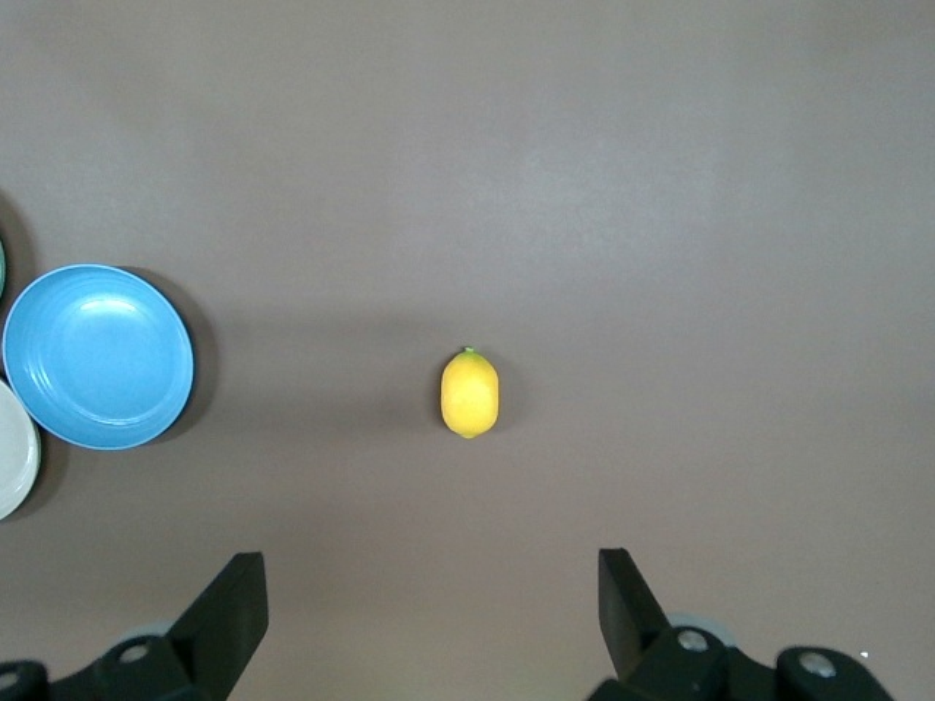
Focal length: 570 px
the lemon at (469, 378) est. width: 56 millimeters
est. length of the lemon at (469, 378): 91 millimeters
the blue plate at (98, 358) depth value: 604 millimeters
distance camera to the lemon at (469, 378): 563 millimeters
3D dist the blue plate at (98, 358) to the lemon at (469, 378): 402 millimeters
